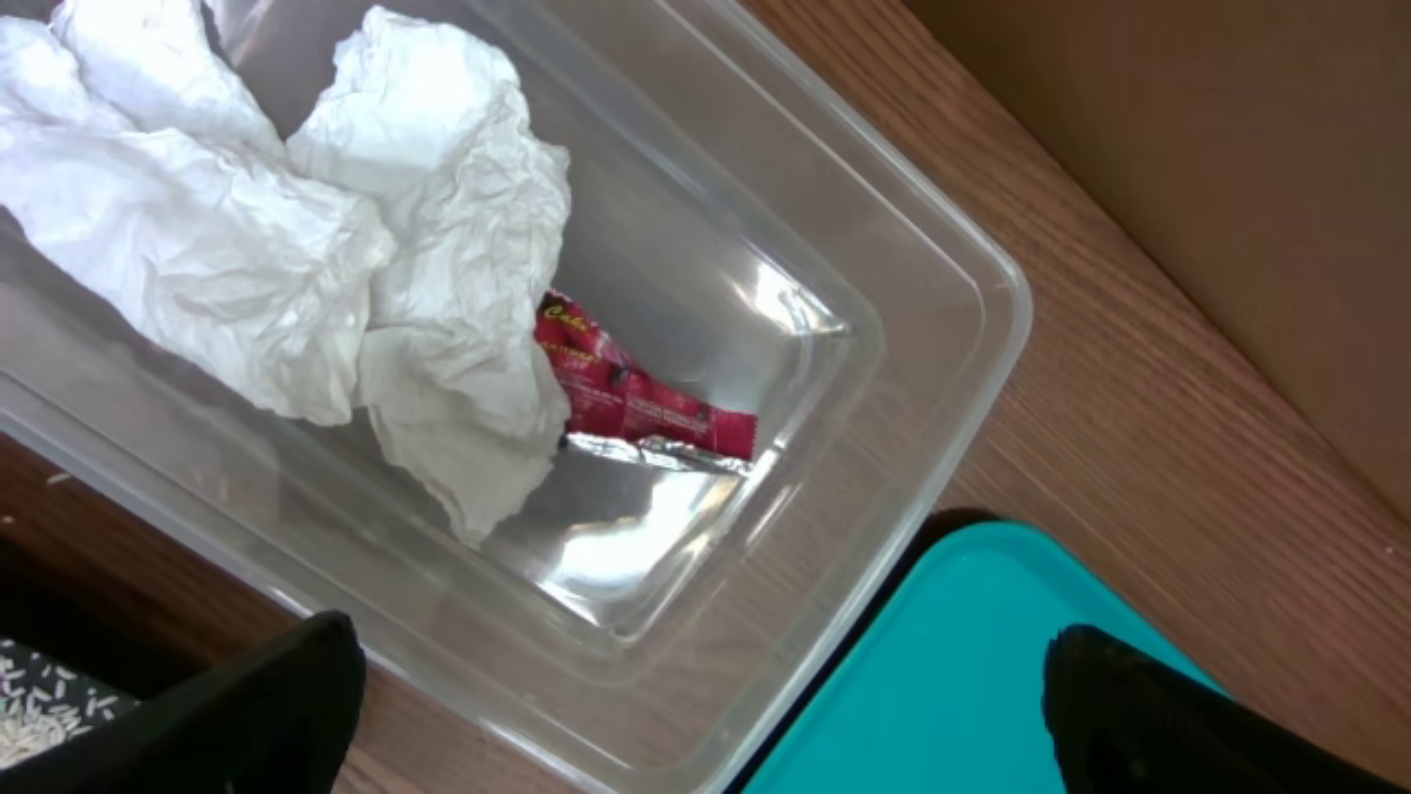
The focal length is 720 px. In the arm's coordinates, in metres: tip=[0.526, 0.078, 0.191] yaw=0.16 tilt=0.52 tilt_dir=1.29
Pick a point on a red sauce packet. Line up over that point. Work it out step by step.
Red sauce packet: at (629, 409)
Where the gripper would land: (588, 489)
Offset right in the image ≈ 0.012 m
Offset up in the image ≈ 0.031 m
Image right, in the arm's axes = (cos(yaw), sin(yaw)) = (cos(0.16), sin(0.16)) = (0.987, 0.159)
Image up, in the arm's axes = (-sin(yaw), cos(yaw)) = (-0.159, 0.987)
Move = offset right × image right + offset up × image up = 0.012 × (0.987, 0.159) + 0.031 × (-0.159, 0.987) = (0.007, 0.033) m
New position = tip + move = (0.526, 0.078) + (0.007, 0.033) = (0.533, 0.111) m
Distance to move = √(0.007² + 0.033²) = 0.034 m
Lined up to begin with (within 0.02 m)? 0.034 ≥ 0.02, so no
